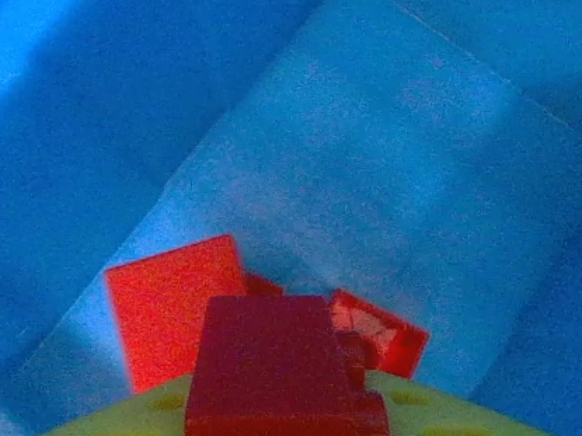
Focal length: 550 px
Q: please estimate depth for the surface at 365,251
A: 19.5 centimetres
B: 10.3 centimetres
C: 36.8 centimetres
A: A
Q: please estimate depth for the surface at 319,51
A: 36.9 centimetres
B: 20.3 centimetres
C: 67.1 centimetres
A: B
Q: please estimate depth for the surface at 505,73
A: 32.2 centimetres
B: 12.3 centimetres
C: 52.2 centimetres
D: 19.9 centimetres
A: D
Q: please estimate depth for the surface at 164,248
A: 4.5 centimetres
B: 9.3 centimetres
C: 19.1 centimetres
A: C
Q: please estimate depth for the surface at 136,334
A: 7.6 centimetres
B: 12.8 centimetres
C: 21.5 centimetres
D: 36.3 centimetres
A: B
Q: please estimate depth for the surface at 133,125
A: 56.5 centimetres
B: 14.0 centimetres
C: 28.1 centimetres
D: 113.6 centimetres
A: B
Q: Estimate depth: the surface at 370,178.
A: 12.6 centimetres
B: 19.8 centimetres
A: B
